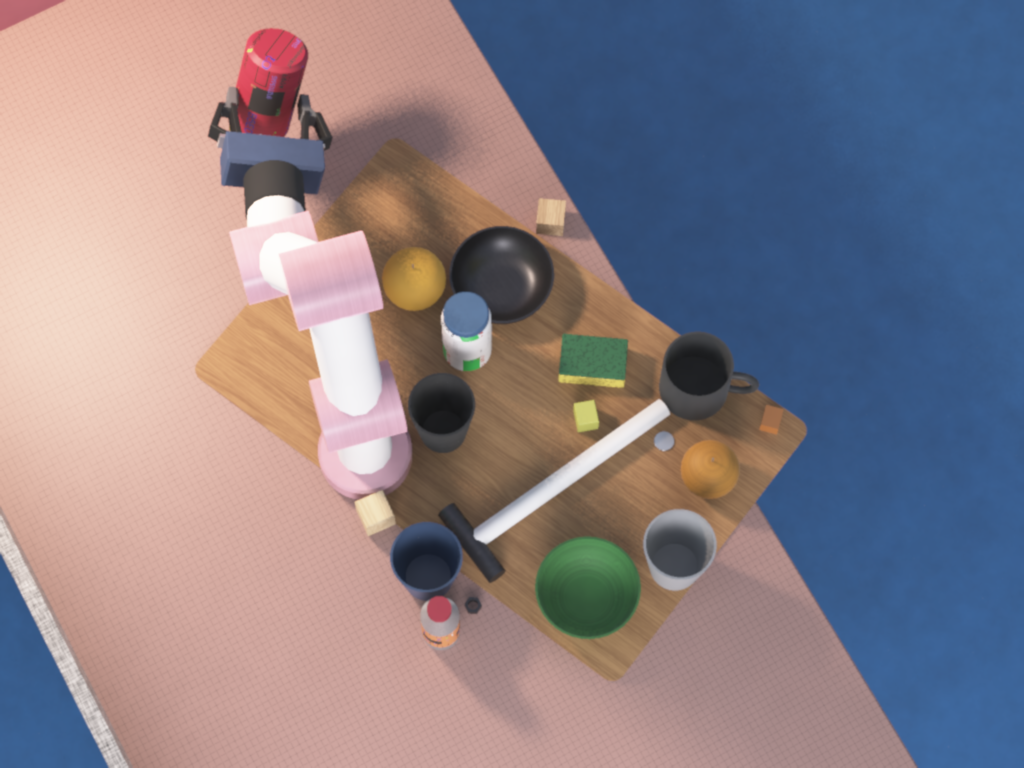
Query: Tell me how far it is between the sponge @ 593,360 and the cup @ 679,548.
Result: ~0.9 ft
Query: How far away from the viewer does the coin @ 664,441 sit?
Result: Roughly 10.8 ft.
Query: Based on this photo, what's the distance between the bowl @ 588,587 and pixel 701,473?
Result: It comes to 0.7 ft.
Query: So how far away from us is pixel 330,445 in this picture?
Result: Depth: 10.0 ft.
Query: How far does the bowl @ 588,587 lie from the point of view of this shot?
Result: Depth: 10.6 ft.
